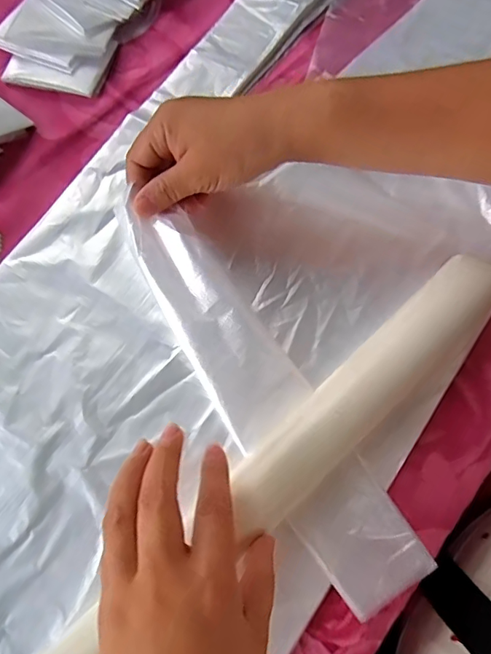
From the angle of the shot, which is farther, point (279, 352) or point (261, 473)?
point (279, 352)

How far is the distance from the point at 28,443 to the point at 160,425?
0.09 metres

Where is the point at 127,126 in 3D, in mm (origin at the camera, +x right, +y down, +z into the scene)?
(-93, -156, 366)

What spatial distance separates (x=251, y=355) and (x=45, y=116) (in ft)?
0.86

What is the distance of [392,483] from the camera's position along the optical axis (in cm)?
30.5

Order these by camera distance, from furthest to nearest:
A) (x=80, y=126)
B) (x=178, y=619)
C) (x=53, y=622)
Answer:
(x=80, y=126), (x=53, y=622), (x=178, y=619)

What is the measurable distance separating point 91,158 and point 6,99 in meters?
0.10

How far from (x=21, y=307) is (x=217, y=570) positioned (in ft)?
0.74

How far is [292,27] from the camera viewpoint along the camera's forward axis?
400 mm

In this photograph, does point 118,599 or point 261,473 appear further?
point 261,473

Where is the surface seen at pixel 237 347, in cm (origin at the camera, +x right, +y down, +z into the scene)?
(-0.6, 1.4, 30.5)

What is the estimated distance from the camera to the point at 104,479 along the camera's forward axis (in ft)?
0.97

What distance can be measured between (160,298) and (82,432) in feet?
0.34

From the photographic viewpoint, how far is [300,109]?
0.894 feet

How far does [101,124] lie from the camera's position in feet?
1.23

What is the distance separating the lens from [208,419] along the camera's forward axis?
0.31 m

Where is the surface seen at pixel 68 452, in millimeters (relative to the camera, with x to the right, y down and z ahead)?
(-116, 82, 298)

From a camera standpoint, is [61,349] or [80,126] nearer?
[61,349]

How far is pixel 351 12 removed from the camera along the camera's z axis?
41.2 centimetres

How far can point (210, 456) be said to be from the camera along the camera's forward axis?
24.5cm

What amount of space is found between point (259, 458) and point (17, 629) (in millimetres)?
177

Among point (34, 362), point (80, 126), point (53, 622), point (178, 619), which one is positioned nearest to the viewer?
point (178, 619)

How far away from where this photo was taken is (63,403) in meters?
0.31
